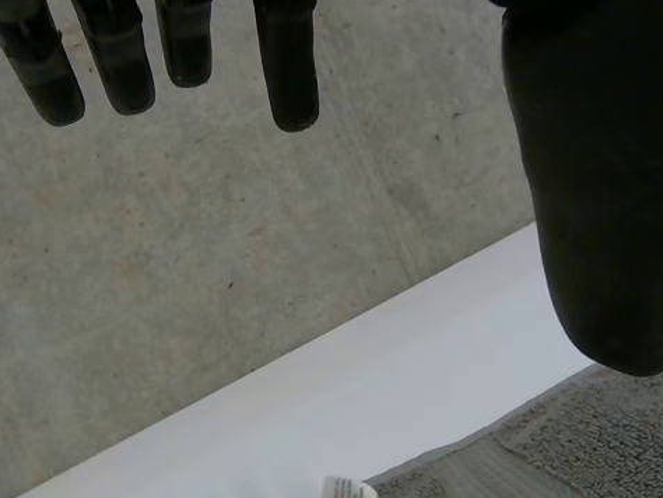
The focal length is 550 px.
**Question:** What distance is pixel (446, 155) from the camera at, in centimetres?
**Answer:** Somewhere near 69.9 centimetres.

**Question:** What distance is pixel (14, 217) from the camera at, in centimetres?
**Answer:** Somewhere near 54.5 centimetres.

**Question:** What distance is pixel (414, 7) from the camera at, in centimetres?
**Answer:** Somewhere near 68.6 centimetres.

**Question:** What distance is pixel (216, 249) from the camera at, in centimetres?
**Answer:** Somewhere near 61.0 centimetres.

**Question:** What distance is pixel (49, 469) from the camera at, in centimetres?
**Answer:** Somewhere near 55.3 centimetres.

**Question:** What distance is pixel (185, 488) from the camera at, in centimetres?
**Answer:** Somewhere near 42.4 centimetres.

